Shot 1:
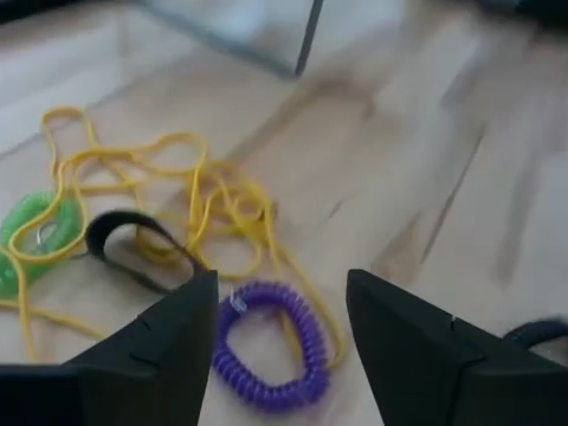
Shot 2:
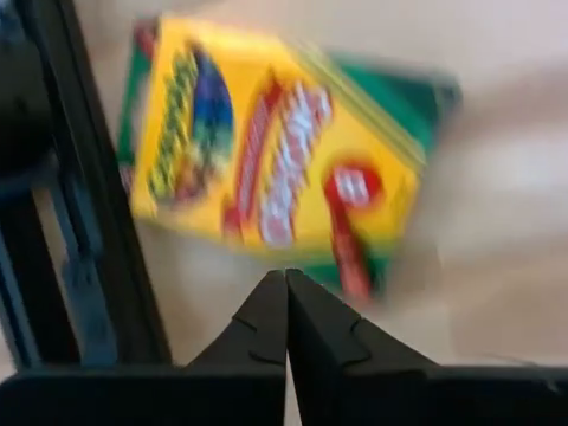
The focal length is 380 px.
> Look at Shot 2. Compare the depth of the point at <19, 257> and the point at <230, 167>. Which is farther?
The point at <19, 257>.
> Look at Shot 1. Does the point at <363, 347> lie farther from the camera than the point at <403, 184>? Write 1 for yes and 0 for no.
0
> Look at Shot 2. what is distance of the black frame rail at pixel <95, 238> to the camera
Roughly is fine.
0.15 m.
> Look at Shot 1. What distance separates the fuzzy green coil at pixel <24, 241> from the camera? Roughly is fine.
0.16 m.
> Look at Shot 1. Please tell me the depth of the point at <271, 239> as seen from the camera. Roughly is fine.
0.20 m.
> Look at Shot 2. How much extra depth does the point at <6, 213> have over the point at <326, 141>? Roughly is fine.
0.04 m.
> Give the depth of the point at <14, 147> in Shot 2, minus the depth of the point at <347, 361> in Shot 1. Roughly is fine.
-0.04 m.
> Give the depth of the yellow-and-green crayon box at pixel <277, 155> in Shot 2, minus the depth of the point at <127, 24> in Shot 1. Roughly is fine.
-0.19 m.
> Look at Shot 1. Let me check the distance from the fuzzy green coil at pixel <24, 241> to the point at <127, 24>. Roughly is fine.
0.25 m.
